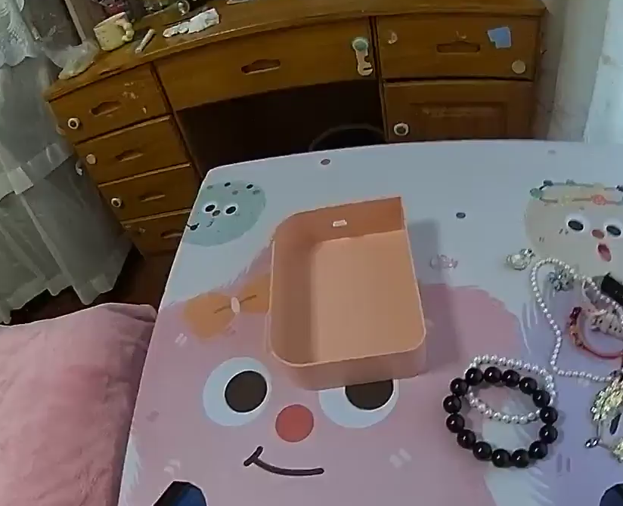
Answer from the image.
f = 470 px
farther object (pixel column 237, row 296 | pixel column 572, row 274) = pixel column 237, row 296
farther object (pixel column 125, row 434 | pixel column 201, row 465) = pixel column 125, row 434
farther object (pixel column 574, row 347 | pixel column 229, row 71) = pixel column 229, row 71
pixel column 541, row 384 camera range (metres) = 0.34
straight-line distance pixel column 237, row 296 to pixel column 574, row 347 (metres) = 0.34
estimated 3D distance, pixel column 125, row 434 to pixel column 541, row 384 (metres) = 0.57
